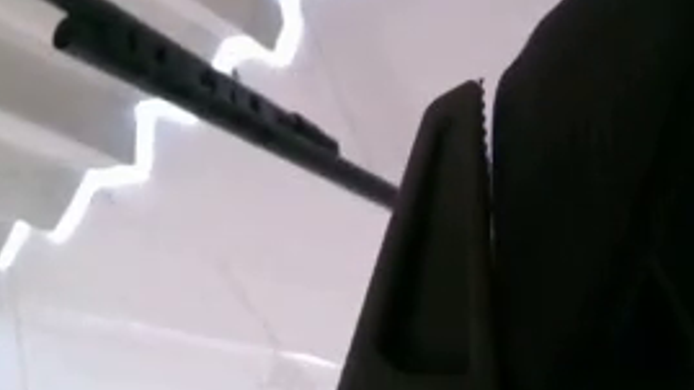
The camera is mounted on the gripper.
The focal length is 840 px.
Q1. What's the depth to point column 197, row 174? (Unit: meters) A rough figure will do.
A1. 1.5 metres

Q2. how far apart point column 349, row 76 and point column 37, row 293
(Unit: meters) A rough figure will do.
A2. 0.7 metres

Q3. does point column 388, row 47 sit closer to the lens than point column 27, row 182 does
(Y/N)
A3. Y

